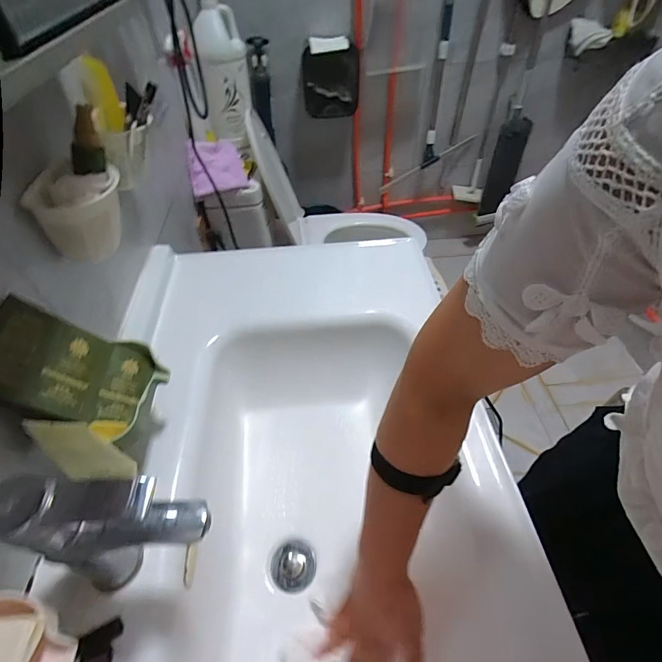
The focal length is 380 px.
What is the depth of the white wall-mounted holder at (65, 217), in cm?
43.4
